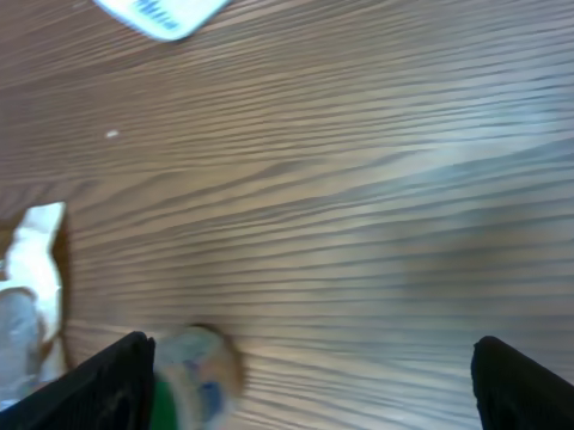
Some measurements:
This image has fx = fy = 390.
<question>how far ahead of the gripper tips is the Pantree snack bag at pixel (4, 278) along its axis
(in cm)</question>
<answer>Roughly 19.1 cm.</answer>
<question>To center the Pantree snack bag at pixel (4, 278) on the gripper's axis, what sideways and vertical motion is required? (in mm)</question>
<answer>In the gripper frame, pointing the fingers straight at the Pantree snack bag at pixel (4, 278) calls for a shift of 264 mm left and 109 mm down.</answer>
